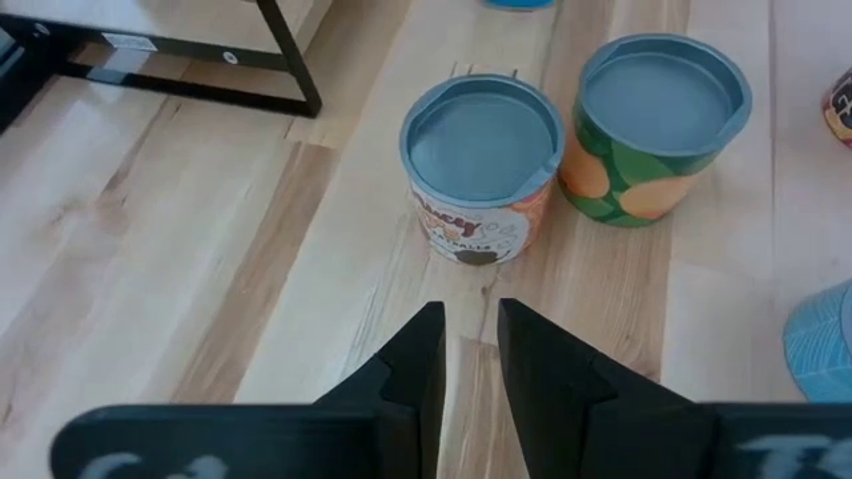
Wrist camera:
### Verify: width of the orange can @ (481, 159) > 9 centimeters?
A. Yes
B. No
B. No

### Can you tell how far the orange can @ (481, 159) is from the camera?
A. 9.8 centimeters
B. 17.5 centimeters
B. 17.5 centimeters

